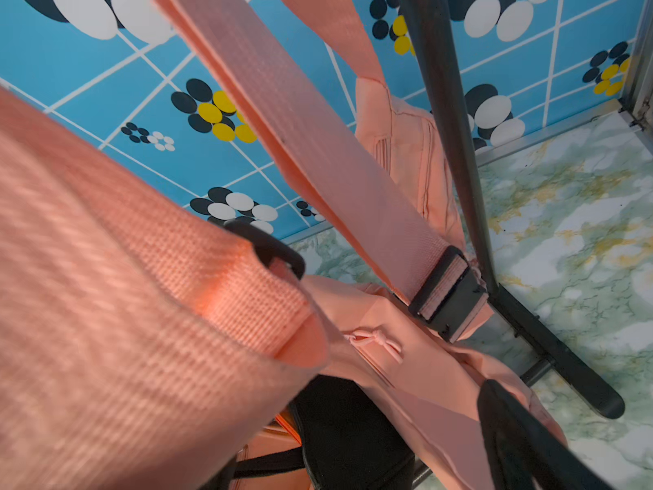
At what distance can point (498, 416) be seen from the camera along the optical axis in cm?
7.3

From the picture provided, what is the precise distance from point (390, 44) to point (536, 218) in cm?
30.2

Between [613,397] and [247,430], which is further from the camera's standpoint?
[613,397]

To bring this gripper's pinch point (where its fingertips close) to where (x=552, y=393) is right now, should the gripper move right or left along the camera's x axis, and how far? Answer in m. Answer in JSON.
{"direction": "right", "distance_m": 0.246}

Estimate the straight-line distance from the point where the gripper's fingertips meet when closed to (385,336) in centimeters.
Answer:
18.7

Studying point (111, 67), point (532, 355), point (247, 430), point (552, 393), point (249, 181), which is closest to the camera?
point (247, 430)

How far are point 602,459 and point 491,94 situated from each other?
0.439 m

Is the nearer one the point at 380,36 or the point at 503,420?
the point at 503,420

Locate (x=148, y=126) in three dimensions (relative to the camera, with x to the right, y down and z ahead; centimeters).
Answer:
(-27.8, -17.5, 46.0)

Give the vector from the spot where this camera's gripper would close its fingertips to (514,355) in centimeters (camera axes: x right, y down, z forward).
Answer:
(22.4, 8.0, 22.5)

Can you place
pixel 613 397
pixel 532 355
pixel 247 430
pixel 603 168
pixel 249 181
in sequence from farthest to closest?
pixel 249 181, pixel 603 168, pixel 532 355, pixel 613 397, pixel 247 430

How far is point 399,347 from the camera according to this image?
265 mm

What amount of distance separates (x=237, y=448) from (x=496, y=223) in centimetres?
43.5

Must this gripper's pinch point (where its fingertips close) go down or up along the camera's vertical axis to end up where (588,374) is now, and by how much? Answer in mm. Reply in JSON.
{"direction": "down", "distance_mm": 81}

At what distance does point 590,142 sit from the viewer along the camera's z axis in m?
0.356

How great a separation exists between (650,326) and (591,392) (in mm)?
96

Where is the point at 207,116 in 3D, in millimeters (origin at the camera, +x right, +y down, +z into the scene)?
(-182, -188, 443)

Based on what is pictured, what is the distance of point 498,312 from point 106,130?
25.18 inches

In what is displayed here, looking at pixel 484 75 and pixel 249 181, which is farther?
pixel 249 181

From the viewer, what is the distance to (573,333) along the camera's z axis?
11.65 inches

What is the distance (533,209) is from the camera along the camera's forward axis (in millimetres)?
369

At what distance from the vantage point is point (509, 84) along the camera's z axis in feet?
1.231

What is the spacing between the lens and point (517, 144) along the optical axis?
16.51 inches

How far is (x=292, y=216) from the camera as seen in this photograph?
63.9 cm

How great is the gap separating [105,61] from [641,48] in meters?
0.707

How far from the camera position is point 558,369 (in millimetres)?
286

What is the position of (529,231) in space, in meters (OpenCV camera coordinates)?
(0.289, -0.018, 0.361)
